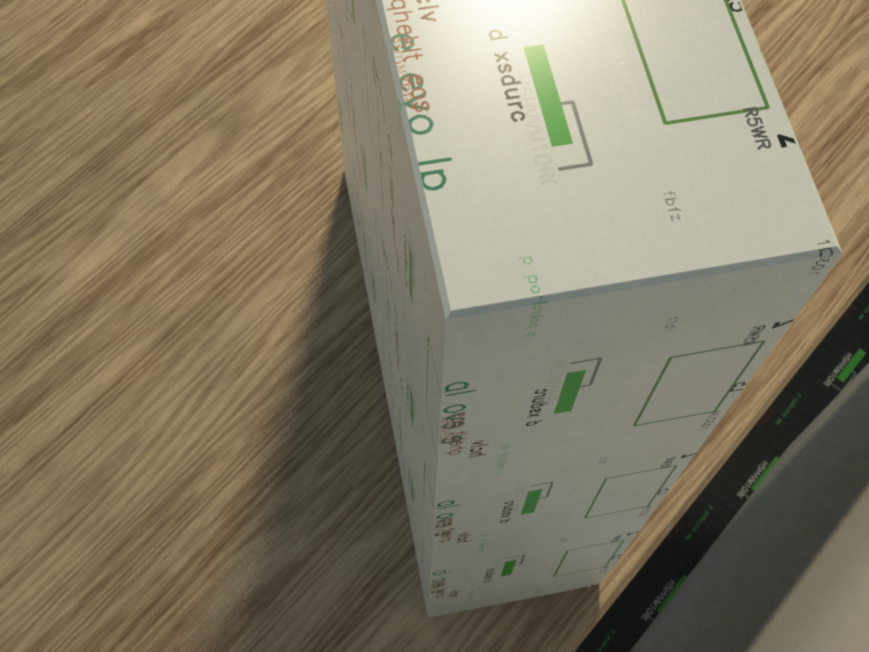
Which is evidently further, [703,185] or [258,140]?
[258,140]

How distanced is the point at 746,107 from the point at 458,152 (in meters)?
0.04

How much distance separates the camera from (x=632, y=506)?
0.25 metres

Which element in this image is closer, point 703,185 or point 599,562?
point 703,185

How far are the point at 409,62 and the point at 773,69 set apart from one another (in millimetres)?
302

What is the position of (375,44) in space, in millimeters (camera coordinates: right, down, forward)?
(-9, -45, 174)

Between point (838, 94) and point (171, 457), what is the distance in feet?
0.92

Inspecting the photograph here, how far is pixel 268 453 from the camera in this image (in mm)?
349

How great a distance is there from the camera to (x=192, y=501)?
0.34m

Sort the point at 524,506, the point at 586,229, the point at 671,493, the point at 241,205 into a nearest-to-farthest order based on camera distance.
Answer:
the point at 586,229 < the point at 524,506 < the point at 671,493 < the point at 241,205

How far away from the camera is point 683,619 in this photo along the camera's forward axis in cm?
81.8

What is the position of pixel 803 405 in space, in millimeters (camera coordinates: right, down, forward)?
(438, 94, 1286)

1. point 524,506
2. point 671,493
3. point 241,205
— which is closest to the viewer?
point 524,506

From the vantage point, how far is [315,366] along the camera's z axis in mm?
362

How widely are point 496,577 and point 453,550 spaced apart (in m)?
0.04

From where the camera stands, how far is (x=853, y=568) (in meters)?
0.35

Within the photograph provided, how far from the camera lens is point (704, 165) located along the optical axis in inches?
5.83

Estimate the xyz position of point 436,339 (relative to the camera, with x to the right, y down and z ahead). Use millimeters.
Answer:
(0, 2, 155)

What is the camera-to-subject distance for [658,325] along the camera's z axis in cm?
15.4

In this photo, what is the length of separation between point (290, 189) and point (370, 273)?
8.1 centimetres

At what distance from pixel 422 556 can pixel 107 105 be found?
21.7 cm

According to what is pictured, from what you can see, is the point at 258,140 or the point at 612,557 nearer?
the point at 612,557

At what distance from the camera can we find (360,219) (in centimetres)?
32.7
